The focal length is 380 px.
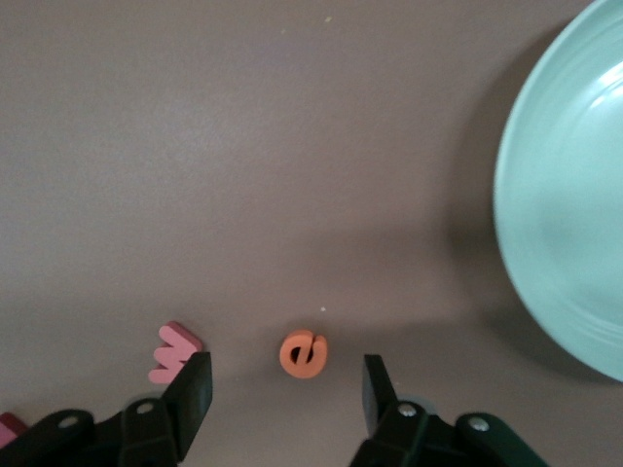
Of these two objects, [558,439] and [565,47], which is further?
[558,439]

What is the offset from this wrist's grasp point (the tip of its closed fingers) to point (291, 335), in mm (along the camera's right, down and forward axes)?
(-2, -4, 45)

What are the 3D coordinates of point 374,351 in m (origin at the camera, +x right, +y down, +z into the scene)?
(0.034, 0.065, 0.209)

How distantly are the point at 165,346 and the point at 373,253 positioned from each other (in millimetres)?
129

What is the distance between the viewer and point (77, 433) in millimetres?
101

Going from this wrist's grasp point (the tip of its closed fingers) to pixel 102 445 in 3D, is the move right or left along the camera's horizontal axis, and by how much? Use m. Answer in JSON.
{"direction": "left", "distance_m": 0.048}

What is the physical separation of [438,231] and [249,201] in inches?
4.01

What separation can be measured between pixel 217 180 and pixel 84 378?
0.15m

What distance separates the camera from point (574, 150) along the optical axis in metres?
0.18

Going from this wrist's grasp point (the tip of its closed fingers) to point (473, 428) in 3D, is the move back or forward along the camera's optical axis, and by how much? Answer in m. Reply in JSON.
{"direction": "back", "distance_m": 0.062}

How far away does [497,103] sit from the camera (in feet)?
0.62

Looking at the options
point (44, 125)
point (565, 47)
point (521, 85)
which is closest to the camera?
point (565, 47)

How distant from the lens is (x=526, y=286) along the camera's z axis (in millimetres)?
178

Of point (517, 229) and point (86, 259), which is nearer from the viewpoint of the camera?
point (517, 229)

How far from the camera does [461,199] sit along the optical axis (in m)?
0.20

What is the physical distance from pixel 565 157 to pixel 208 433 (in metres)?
0.25

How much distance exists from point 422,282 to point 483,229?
4.2cm

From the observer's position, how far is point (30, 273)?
0.718ft

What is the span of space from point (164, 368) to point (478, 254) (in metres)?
0.19

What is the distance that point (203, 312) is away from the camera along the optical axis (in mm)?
214

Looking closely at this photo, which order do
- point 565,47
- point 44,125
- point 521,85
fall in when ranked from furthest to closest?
point 44,125 → point 521,85 → point 565,47

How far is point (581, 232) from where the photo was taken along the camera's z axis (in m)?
0.19

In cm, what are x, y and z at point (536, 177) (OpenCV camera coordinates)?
(10.9, -2.8, 18.3)

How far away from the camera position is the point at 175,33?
0.645 feet

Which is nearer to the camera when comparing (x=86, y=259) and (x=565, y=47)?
(x=565, y=47)

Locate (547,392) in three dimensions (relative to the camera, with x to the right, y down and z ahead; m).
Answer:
(0.128, 0.086, 0.204)

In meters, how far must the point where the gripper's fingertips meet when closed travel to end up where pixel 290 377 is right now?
0.06
